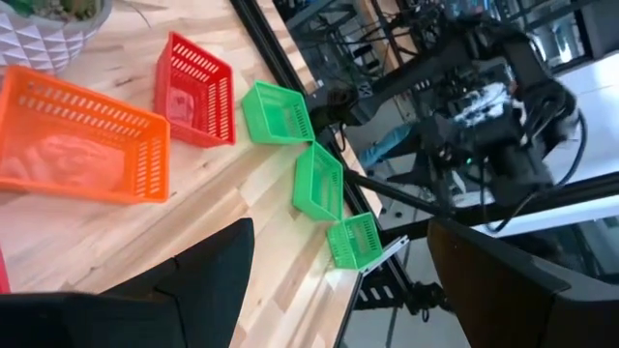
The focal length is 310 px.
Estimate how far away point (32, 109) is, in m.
0.329
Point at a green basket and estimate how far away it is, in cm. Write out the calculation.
Location: (274, 104)
Edge pixels: (268, 83), (284, 143)
Apparent size = √((284 − 268)² + (143 − 83)²) = 62 px
Actual size ≈ 12.5 cm
Distance = focal length × actual size ÷ apparent size = 310 × 12.5 ÷ 62 = 62.5 cm
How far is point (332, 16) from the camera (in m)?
2.829
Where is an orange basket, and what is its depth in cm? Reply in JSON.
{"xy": [84, 144], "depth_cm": 36.4}
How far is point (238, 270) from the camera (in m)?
0.090
